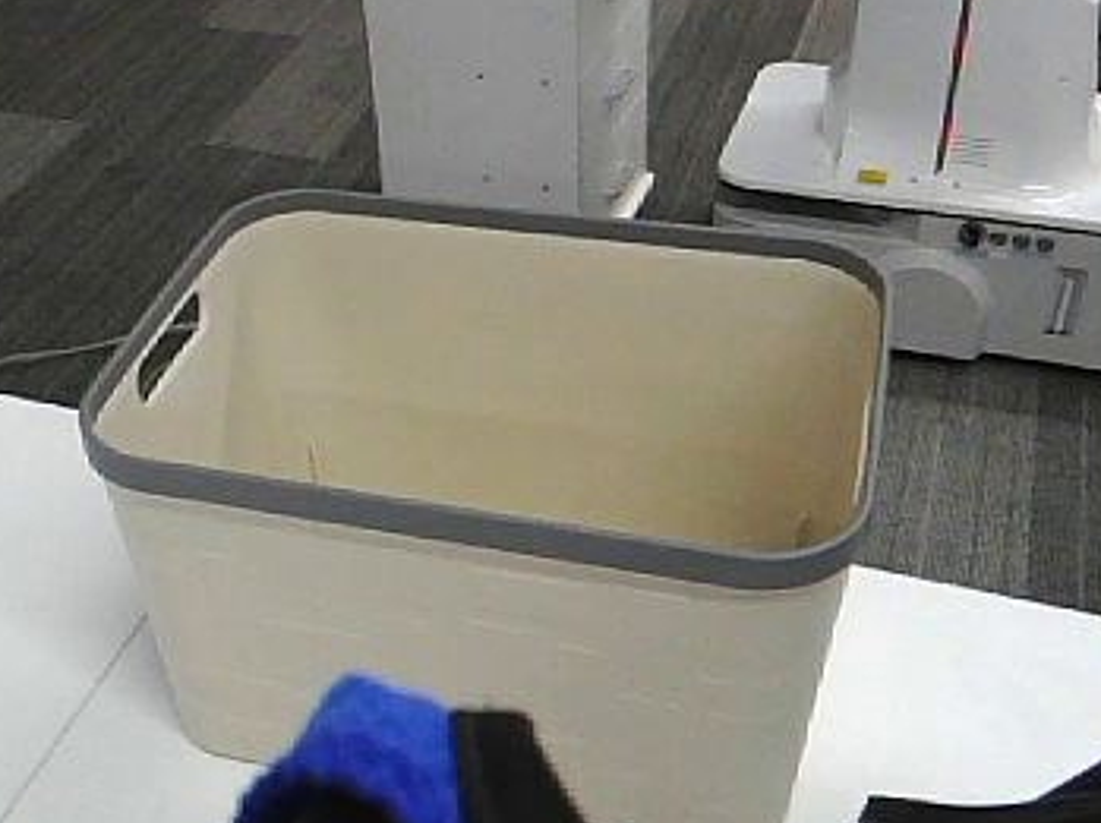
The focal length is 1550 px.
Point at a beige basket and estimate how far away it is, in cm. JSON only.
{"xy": [541, 468], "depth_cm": 90.9}
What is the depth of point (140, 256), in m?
2.664
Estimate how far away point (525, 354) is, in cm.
86.9
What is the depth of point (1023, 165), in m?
2.262
